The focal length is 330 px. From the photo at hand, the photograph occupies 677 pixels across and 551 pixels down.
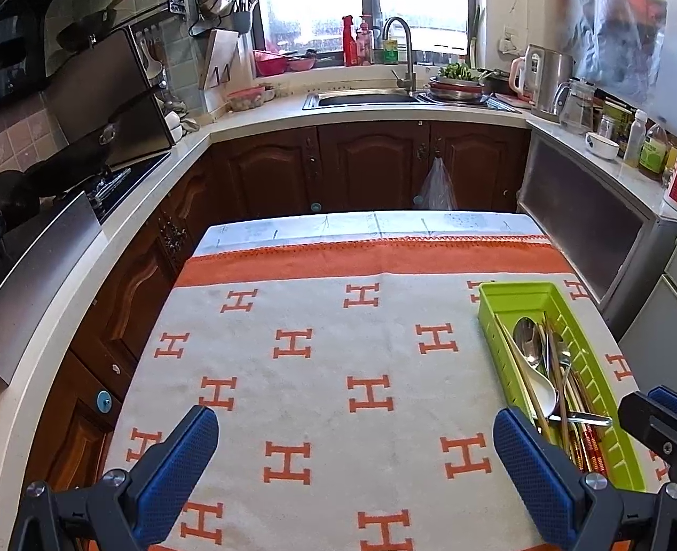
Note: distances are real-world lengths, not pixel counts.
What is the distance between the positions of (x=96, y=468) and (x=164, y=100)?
116.4cm

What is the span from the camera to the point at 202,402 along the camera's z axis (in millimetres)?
332

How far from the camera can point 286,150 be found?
39.64 inches

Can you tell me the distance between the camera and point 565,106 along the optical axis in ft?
2.730

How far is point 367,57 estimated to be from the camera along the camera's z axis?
1.290 m

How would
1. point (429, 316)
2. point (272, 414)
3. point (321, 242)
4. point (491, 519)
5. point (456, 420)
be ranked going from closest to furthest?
point (491, 519), point (456, 420), point (272, 414), point (429, 316), point (321, 242)

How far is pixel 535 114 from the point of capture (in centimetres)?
97.8

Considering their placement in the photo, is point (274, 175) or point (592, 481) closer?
point (592, 481)

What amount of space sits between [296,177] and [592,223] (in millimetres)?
921

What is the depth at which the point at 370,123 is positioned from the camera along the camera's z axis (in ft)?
3.155

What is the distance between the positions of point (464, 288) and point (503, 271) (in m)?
0.084

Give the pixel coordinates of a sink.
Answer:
(364, 99)

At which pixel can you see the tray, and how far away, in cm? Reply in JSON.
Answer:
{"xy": [518, 287], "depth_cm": 37.9}

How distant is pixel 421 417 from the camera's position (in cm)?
30.0

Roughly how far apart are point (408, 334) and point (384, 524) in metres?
0.222

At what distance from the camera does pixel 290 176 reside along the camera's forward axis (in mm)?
1065

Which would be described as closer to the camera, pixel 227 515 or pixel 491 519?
pixel 491 519

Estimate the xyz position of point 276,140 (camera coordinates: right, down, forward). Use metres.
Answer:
(-0.198, -0.437, 0.982)

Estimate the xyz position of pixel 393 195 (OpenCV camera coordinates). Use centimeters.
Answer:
(19.0, -28.6, 113.3)
